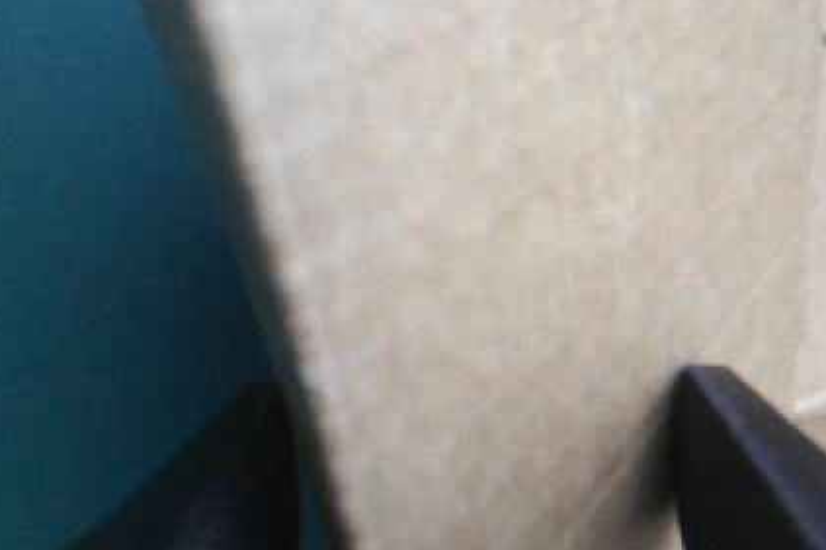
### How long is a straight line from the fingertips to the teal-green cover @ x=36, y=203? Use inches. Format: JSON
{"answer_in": 5.6}

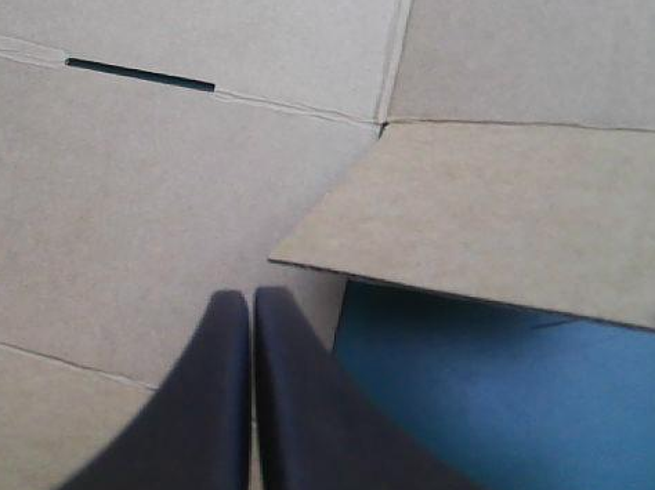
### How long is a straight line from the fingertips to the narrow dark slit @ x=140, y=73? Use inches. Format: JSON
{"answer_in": 5.5}

